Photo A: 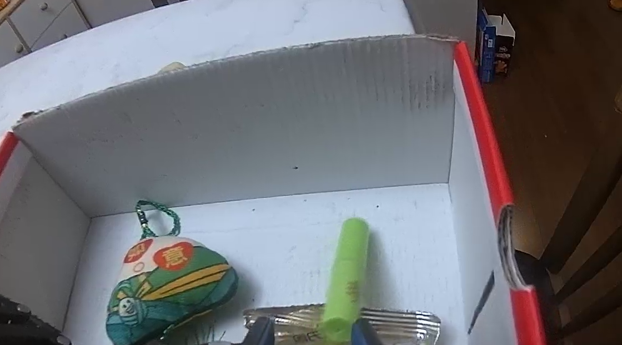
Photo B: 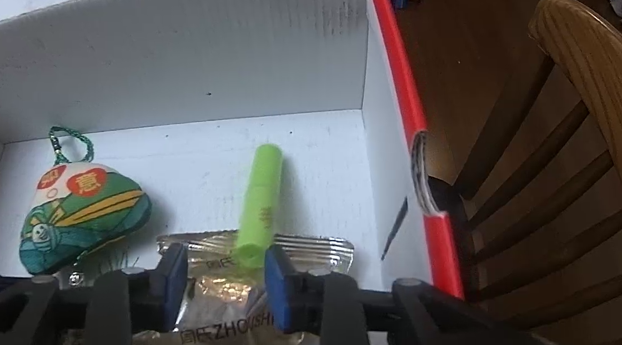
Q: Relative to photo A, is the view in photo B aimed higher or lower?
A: Lower
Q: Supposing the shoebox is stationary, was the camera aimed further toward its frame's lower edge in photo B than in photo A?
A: Yes
